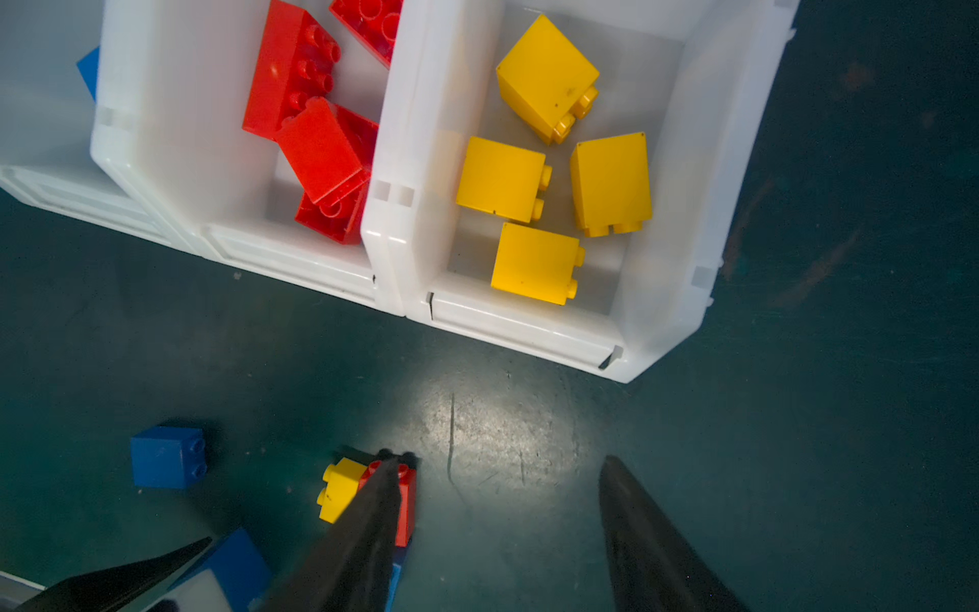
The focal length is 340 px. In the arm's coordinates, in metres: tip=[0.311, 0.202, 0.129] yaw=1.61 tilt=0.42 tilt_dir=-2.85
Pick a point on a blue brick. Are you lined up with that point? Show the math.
Blue brick: at (168, 449)
Where the gripper would land: (507, 361)
Offset right in the picture ≈ -0.221 m
Offset up in the picture ≈ -0.055 m
Picture right, in the arm's axes = (cos(yaw), sin(yaw)) = (cos(1.61), sin(1.61)) = (-0.039, 0.999)
Picture up, in the arm's axes = (-sin(yaw), cos(yaw)) = (-0.999, -0.039)
Move = offset right * picture right + offset up * picture up = -0.221 * (-0.039, 0.999) + (-0.055) * (-0.999, -0.039) = (0.064, -0.219) m
Target = tip + move = (0.311, 0.202) + (0.064, -0.219) = (0.375, -0.017) m
Length of the move = sqrt(0.064^2 + (-0.219)^2) = 0.228 m
Lined up (within 0.02 m)? 0.228 >= 0.02, so no
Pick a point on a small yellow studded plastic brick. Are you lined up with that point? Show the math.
Small yellow studded plastic brick: at (505, 173)
Where the gripper would land: (507, 361)
Offset right in the picture ≈ 0.001 m
Offset up in the picture ≈ 0.098 m
Picture right, in the arm's axes = (cos(yaw), sin(yaw)) = (cos(1.61), sin(1.61)) = (-0.039, 0.999)
Picture up, in the arm's axes = (-sin(yaw), cos(yaw)) = (-0.999, -0.039)
Move = offset right * picture right + offset up * picture up = 0.001 * (-0.039, 0.999) + 0.098 * (-0.999, -0.039) = (-0.098, -0.003) m
Target = tip + move = (0.311, 0.202) + (-0.098, -0.003) = (0.213, 0.199) m
Length of the move = sqrt((-0.098)^2 + (-0.003)^2) = 0.098 m
Lined up (within 0.02 m)? 0.098 >= 0.02, so no
